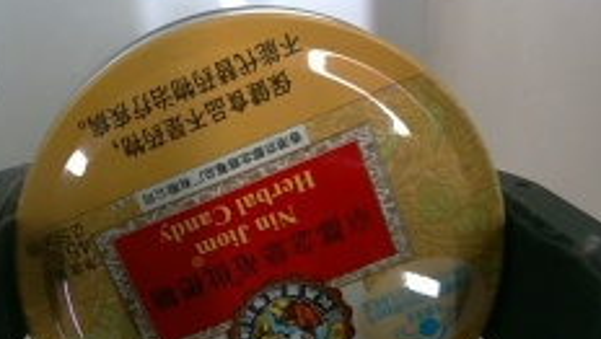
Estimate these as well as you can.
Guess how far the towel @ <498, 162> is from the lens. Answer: not in the image
Find the distance between the spot at <239, 166> and the camera. Answer: about 0.075 m
Given the round candy tin @ <257, 247> and the spot at <6, 11>, return the one closer to the camera. Answer: the round candy tin @ <257, 247>
